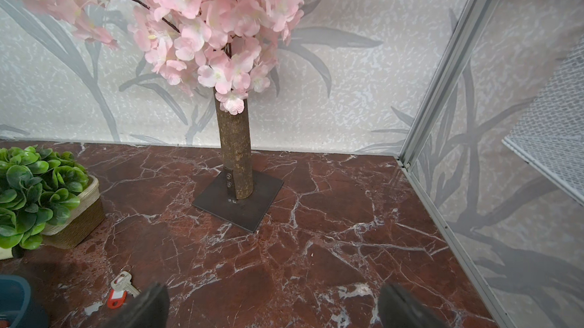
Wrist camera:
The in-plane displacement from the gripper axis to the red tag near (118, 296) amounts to 0.223 m to the left and 0.211 m down.
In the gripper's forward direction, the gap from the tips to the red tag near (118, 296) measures 0.142 m.
